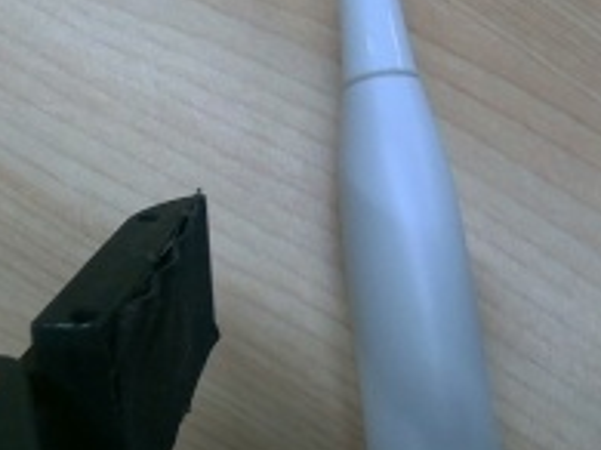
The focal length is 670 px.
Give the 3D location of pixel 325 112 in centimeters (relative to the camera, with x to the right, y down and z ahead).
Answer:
(0.6, -2.5, 14.9)

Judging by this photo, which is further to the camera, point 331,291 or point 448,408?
point 331,291

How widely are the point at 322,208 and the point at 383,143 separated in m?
0.02

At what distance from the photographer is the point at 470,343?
12.4cm

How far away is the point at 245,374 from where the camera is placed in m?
0.14

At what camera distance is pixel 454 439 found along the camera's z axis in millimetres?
118

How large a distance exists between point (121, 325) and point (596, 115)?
0.405 ft

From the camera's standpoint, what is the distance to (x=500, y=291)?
0.14 meters

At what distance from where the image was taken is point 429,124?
5.20 inches

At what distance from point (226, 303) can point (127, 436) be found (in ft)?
0.24

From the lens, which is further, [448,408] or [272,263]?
[272,263]

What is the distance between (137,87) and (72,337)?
9.2 cm

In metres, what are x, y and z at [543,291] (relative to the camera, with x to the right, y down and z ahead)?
(0.054, 0.015, 0.144)

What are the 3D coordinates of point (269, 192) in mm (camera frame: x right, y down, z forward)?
(-6, -7, 146)

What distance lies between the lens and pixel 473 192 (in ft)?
0.48

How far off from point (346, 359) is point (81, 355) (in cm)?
8.2

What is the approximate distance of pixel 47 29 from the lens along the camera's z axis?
0.15 meters

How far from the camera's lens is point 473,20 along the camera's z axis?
0.15m

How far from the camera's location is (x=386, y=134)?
0.13m

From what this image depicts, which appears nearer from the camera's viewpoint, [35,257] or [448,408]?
[448,408]

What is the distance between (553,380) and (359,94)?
7.4 centimetres
